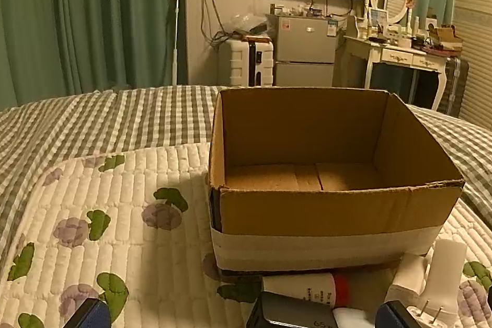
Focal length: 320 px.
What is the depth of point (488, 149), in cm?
41.1
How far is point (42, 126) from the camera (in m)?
0.493
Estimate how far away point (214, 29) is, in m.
2.010
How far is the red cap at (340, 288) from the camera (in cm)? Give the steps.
True size: about 3.0 cm
Edges: (340, 273), (342, 306)
Size in pixels = sqrt((342 - 340)^2 + (306 - 273)^2) = 33 px
Distance = focal length * true size / size in pixels = 320 * 3.0 / 33 = 29.1 cm
